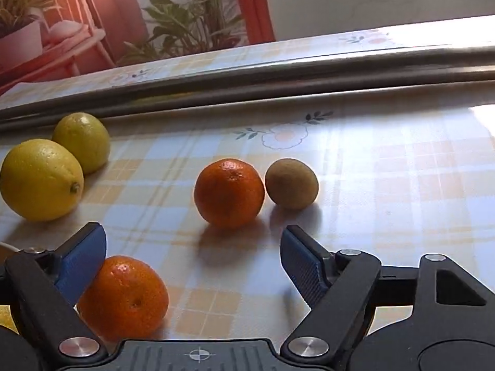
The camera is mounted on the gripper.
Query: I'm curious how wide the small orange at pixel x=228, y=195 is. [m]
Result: 0.035m
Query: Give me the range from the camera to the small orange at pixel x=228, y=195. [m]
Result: 0.187m
